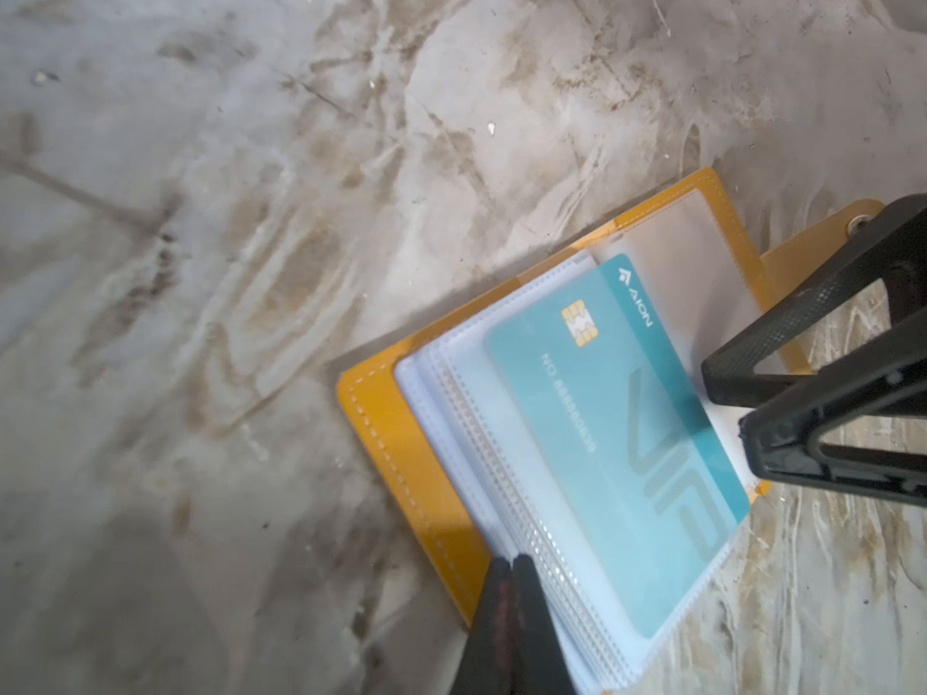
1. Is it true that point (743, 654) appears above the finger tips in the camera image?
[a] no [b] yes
[a] no
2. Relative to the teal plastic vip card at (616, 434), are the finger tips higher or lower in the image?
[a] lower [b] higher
[a] lower
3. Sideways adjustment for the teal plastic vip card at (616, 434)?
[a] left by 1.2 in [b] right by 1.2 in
[b] right by 1.2 in
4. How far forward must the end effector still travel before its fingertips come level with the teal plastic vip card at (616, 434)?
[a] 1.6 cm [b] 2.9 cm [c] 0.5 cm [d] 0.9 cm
[b] 2.9 cm
